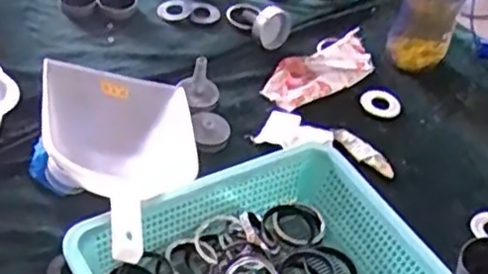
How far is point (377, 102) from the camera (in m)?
1.07
